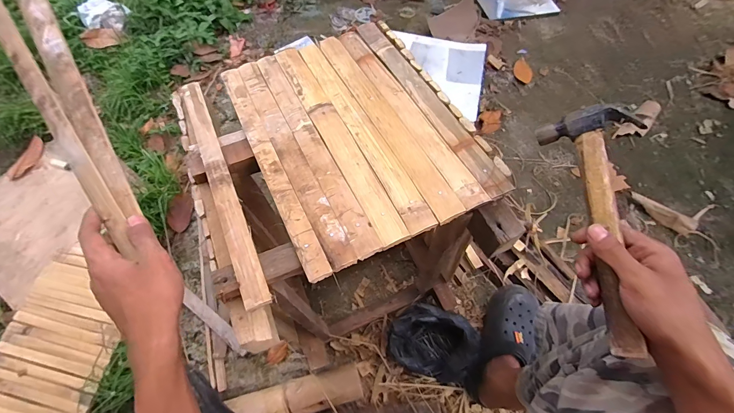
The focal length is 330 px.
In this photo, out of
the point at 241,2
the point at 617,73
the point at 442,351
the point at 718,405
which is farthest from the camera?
the point at 241,2

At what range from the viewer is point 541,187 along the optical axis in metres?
1.017

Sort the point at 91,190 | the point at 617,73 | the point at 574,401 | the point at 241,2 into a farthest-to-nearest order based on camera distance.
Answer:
the point at 241,2
the point at 617,73
the point at 574,401
the point at 91,190

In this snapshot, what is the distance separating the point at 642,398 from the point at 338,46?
24.10 inches

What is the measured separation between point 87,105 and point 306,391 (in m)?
0.627

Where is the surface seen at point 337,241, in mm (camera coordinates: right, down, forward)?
(-33, 40, 380)

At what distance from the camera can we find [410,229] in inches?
15.21

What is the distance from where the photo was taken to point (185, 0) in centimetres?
127.5

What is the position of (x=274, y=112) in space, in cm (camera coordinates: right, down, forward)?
(-13.4, -13.6, 48.7)

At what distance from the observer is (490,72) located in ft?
3.992

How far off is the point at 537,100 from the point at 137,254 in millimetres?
1245

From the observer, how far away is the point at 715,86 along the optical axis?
1.220m

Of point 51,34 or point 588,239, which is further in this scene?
point 51,34

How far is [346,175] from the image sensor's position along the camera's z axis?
42.5 cm

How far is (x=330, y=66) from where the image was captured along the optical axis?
535mm

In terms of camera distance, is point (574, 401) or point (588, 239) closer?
point (588, 239)

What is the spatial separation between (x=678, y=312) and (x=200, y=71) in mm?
1388

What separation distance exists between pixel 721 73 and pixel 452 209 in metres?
1.534

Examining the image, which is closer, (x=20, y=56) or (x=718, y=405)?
(x=718, y=405)

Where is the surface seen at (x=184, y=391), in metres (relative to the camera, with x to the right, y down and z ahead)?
(-0.169, 0.171, 0.309)

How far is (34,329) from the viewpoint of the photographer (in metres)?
0.812

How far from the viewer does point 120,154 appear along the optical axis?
1017mm

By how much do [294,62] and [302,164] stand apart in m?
0.208
